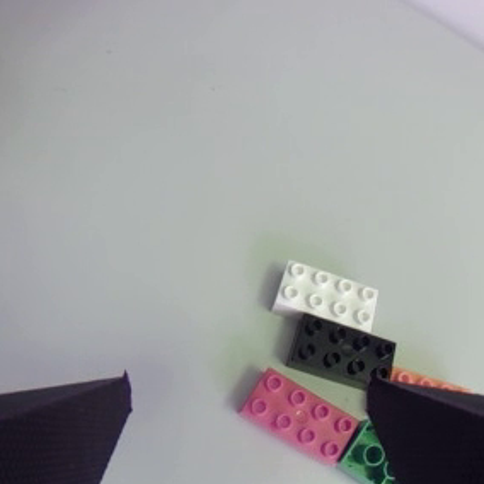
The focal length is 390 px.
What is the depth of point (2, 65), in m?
0.344
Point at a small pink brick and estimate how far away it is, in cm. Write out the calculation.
Pixel: (287, 409)
Edge pixels: (284, 442), (313, 393)
Apparent size = √((313 − 284)² + (442 − 393)²) = 57 px
Physical size ≈ 3.2 cm
Depth = focal length × physical size / apparent size = 390 × 3.2 / 57 = 21.9 cm
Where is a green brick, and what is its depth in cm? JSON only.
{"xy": [362, 462], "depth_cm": 20.2}
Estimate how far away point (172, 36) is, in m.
0.374
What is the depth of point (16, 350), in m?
0.223
